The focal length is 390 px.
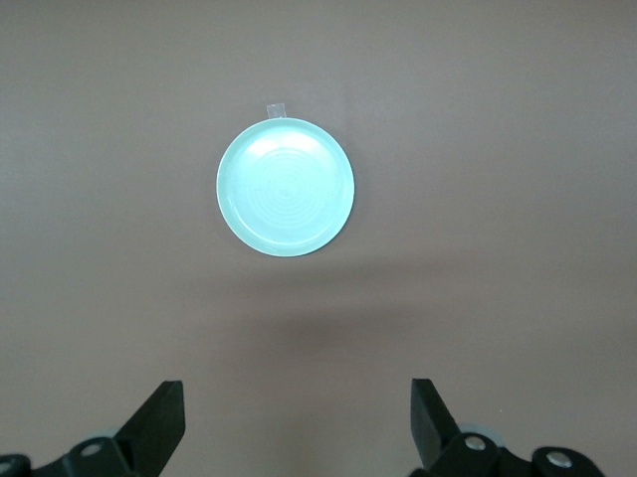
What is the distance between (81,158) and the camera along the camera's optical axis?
1.723 ft

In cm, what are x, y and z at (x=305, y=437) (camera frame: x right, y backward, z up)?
(-2.5, -58.6, -29.8)

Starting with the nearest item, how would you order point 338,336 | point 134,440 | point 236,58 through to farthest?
point 134,440 < point 236,58 < point 338,336

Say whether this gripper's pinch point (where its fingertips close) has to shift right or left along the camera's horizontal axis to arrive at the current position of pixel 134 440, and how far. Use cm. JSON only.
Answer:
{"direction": "left", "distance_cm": 4.5}

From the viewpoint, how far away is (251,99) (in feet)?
1.67

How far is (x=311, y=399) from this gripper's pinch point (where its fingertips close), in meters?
0.45

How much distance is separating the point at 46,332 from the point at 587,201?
793 mm

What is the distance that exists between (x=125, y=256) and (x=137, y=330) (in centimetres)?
11.1

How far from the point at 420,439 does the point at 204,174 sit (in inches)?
18.37

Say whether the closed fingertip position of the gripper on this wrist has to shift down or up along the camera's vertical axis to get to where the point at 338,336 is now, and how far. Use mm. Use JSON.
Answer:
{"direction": "down", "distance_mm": 73}

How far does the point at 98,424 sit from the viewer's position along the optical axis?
1.935ft

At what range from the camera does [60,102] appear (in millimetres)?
513

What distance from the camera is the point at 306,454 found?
1.937 feet

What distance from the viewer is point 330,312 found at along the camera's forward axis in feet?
1.81

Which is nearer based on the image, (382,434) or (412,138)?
(412,138)

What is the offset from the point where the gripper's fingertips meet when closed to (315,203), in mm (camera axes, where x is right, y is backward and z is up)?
(1, -361, 116)

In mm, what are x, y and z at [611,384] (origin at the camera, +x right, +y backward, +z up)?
(424, -559, -207)

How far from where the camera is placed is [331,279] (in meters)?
0.55

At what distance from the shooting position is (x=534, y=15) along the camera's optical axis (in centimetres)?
48.2

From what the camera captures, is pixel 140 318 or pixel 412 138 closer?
pixel 412 138

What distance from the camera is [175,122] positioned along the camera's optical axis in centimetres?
51.5

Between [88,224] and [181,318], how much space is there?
0.19 m

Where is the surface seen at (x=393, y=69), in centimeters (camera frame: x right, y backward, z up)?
(9.3, -49.7, 22.5)

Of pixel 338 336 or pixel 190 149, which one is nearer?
pixel 190 149

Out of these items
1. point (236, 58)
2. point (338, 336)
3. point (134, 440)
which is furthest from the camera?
point (338, 336)

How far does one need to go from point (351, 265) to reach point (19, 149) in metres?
0.48

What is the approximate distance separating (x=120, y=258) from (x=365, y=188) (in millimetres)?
360
